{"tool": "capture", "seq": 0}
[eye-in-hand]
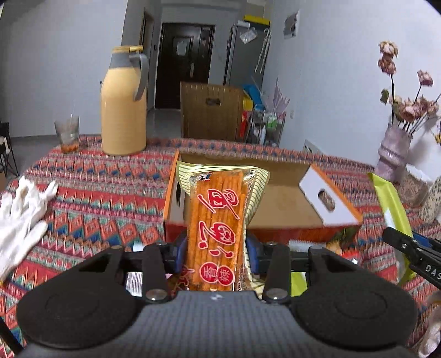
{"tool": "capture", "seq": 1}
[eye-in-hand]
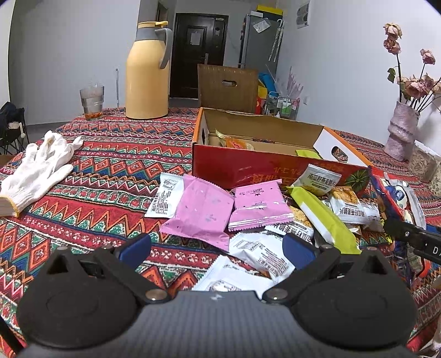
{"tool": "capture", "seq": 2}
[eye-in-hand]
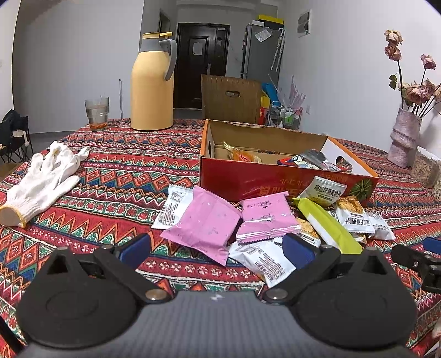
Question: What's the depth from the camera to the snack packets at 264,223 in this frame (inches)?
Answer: 9.1 inches

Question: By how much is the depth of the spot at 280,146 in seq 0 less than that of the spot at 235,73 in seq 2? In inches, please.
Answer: 83.1 inches

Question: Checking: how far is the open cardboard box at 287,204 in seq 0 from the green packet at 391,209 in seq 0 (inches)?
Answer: 10.4 inches

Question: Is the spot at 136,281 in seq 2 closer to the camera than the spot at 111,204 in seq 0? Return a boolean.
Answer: true

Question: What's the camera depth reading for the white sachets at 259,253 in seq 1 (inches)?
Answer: 7.6 inches

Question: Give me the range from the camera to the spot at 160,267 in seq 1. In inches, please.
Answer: 7.3 inches

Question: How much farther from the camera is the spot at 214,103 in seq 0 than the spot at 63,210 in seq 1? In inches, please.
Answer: 36.2 inches

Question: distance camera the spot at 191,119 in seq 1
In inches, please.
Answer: 23.5 inches

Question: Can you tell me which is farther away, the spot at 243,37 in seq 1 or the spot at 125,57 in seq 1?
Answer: the spot at 243,37 in seq 1

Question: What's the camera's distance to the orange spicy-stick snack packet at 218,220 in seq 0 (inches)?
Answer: 5.5 inches

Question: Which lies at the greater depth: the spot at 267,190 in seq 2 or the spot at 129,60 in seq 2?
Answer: the spot at 129,60 in seq 2

